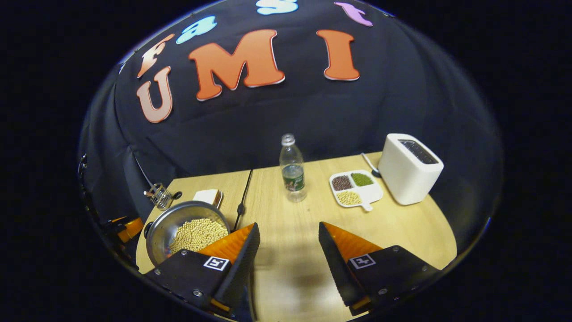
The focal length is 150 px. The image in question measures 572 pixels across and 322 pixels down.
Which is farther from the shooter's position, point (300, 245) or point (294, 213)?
point (294, 213)

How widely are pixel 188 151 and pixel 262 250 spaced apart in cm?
64.4

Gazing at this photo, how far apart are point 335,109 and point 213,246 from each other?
629 mm

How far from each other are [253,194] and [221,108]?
0.409 m

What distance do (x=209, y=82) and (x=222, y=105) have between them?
0.126m

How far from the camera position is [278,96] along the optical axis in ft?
1.618

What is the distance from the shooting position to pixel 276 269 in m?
0.262

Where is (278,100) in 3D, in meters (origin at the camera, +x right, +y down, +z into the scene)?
(-0.032, -0.279, 0.508)

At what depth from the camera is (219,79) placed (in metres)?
0.403

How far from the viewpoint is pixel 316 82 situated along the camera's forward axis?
460 mm

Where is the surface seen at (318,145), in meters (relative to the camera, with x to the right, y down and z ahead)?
(0.149, -0.101, 0.659)

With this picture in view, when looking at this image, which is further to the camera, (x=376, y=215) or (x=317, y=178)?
(x=317, y=178)

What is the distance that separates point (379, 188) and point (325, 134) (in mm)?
357

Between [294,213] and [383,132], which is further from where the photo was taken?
[383,132]

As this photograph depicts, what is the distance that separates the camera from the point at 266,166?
72.7 cm

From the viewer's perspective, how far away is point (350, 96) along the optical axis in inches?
19.78

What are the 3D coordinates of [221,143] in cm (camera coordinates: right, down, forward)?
(-30.4, -11.0, 61.7)

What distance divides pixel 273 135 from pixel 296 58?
380 millimetres

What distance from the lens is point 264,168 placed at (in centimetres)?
66.0

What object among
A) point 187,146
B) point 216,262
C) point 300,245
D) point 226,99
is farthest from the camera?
point 187,146

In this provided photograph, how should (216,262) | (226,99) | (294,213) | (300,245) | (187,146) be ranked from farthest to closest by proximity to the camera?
(187,146)
(226,99)
(294,213)
(300,245)
(216,262)

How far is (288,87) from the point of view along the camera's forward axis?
0.469 m

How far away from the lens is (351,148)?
2.237 ft
